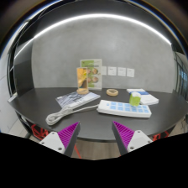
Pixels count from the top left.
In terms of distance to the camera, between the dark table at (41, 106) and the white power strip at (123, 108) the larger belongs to the dark table.
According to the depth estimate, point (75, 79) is 79 cm from the camera.
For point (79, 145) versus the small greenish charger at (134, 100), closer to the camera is the small greenish charger at (134, 100).
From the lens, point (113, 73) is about 72 cm away.
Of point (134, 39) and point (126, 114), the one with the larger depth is point (134, 39).
